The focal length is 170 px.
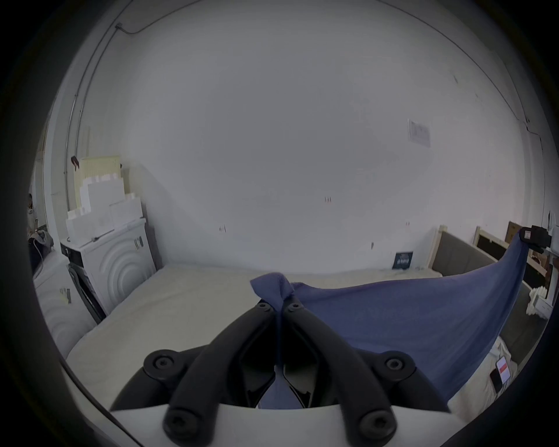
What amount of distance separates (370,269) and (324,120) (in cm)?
100.7

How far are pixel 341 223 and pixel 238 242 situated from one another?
2.139ft

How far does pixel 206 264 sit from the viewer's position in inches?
43.16

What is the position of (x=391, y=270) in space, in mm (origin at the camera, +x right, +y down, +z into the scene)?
(789, 330, 968)

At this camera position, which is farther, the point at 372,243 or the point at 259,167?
the point at 372,243

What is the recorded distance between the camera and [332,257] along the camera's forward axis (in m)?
1.016

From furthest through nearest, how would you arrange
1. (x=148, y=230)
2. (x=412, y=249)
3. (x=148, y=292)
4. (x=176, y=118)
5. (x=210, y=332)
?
1. (x=148, y=230)
2. (x=412, y=249)
3. (x=176, y=118)
4. (x=148, y=292)
5. (x=210, y=332)

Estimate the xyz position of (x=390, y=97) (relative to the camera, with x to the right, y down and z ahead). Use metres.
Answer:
(0.708, -0.809, 0.689)

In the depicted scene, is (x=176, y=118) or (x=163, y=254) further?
(x=163, y=254)

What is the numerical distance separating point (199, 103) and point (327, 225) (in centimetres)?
112.2

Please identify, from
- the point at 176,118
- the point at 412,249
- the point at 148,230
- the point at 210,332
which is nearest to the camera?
the point at 210,332

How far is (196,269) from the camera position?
0.980m

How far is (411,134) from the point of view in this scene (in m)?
0.747

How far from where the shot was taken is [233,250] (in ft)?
3.436

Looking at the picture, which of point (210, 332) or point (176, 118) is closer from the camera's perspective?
point (210, 332)

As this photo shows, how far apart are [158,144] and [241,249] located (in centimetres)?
96.5

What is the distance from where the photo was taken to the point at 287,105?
0.775 metres

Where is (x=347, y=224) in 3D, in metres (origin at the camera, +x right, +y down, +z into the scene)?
(0.410, 0.005, 0.954)

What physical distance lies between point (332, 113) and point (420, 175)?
2.371 feet

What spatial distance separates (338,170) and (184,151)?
3.154 ft

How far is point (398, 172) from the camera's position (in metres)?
0.836

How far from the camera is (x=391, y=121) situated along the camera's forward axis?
2.441 ft

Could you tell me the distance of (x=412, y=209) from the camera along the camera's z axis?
0.893 m
